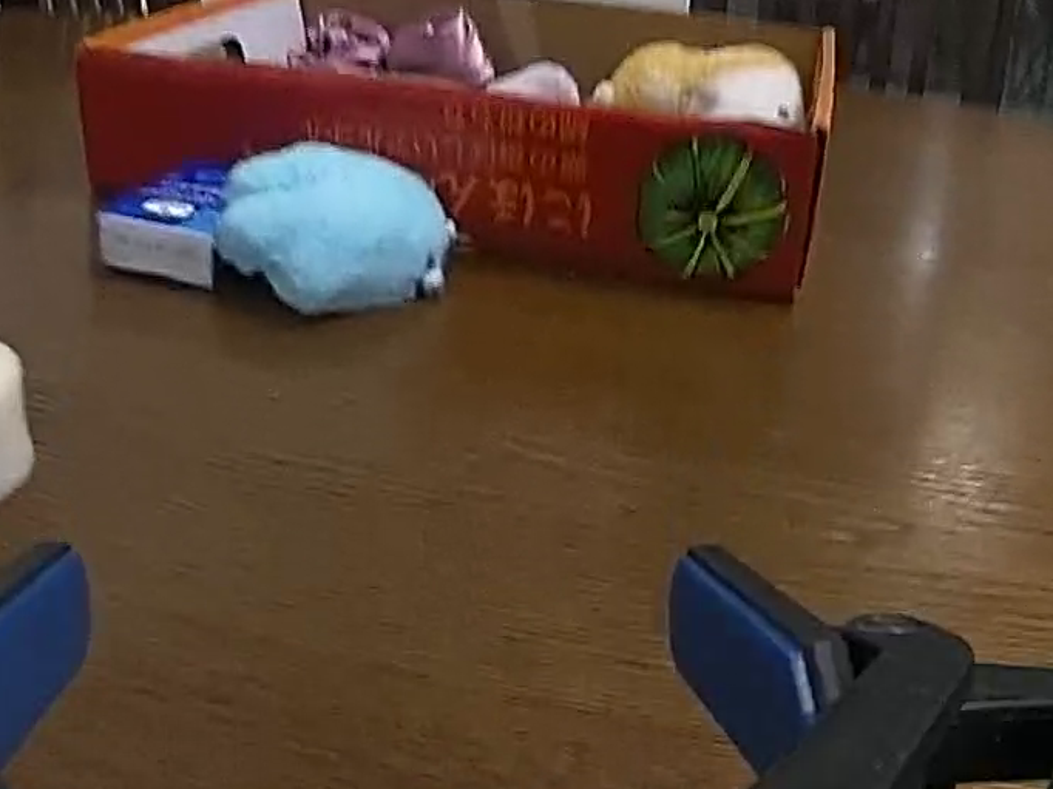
Test: the blue plush near 341,227 width greater than 200 mm? Write 1 for yes and 0 for no. -> 0
Q: distance between the red box near 555,186 and the blue plush near 341,227? (in millimeters) Digits only. -> 90
